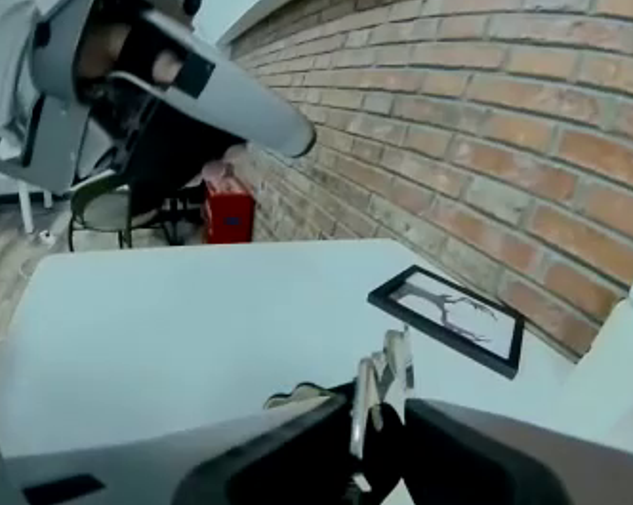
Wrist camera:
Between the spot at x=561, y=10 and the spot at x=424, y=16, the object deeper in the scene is the spot at x=424, y=16.
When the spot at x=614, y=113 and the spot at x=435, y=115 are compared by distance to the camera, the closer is the spot at x=614, y=113.
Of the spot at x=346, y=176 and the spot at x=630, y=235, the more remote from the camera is the spot at x=346, y=176.
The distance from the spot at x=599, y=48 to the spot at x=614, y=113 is 10.0 cm.
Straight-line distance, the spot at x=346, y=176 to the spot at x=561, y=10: 59.0 cm.
